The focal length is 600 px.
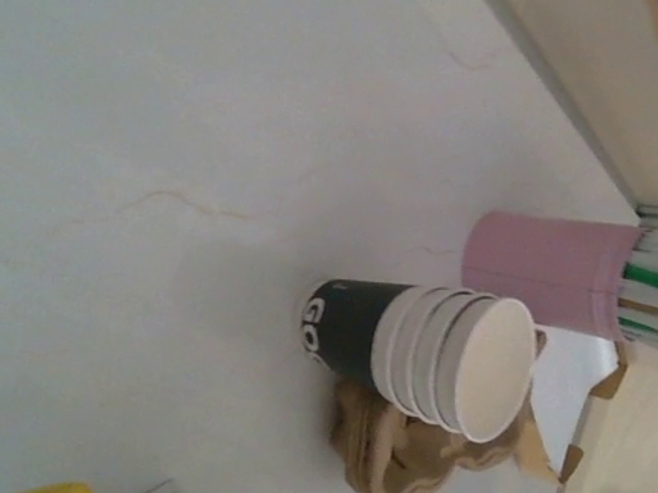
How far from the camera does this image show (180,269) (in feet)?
1.251

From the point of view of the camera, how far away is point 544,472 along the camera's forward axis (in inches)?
26.41

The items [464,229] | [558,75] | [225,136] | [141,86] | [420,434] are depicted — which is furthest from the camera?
[558,75]

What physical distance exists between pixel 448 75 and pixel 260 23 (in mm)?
196

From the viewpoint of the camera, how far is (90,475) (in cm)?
35.6

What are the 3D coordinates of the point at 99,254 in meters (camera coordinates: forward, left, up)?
(0.347, 0.126, -0.005)

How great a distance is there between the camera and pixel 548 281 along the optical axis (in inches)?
19.98

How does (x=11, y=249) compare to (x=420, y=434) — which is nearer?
(x=11, y=249)

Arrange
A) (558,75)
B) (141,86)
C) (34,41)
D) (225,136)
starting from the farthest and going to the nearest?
(558,75)
(225,136)
(141,86)
(34,41)

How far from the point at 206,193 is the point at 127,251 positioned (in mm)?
61

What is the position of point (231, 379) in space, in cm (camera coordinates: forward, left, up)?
(41.4, 6.6, -9.1)

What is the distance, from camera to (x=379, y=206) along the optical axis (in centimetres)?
49.0

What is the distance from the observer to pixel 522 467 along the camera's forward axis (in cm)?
69.8

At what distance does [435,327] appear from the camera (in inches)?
13.48

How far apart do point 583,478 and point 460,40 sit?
0.657 metres

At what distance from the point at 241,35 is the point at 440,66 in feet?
0.653

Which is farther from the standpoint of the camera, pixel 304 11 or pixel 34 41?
pixel 304 11

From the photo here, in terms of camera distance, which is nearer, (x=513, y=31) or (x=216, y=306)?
(x=216, y=306)

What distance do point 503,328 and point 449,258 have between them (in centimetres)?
21.7

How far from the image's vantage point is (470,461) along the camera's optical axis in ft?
1.636

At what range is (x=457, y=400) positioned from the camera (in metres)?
0.324

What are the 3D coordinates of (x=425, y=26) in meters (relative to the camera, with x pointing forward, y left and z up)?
(0.500, -0.080, 0.180)

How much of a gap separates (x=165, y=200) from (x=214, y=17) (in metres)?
0.114
